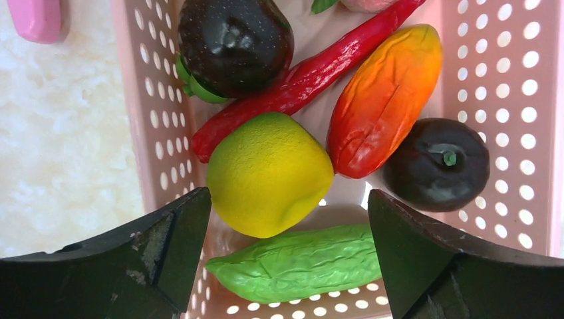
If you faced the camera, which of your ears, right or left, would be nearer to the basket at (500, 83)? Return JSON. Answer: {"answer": "left"}
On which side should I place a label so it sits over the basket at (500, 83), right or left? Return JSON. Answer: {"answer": "right"}
